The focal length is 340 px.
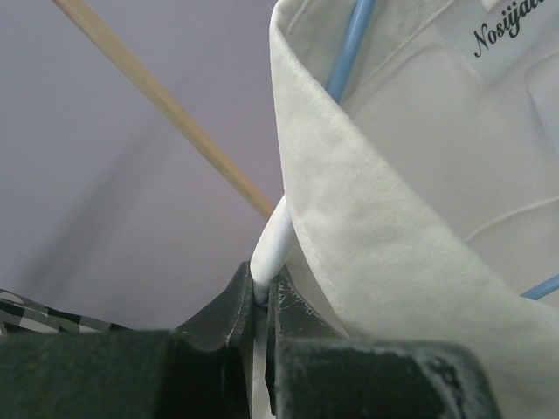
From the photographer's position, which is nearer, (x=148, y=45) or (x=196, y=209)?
(x=148, y=45)

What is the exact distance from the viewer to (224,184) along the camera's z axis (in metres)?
0.724

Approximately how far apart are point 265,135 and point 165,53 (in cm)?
27.0

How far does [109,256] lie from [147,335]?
0.620m

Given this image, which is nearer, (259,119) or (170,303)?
(170,303)

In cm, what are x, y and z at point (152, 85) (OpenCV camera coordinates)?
(-15.0, -14.5, 38.5)

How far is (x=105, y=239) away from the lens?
573 mm

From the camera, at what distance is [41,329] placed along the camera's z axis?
13.17 inches

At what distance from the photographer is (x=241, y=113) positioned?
2.418 ft

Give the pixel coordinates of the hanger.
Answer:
(349,52)

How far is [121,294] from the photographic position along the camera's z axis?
59.7cm

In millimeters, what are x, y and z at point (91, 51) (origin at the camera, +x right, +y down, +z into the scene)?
(-306, -257, 534)

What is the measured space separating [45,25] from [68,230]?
1.004 feet

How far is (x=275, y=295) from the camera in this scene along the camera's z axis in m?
0.103

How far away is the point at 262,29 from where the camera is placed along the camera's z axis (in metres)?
0.753

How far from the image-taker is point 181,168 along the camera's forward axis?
25.77 inches

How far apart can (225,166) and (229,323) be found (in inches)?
15.62
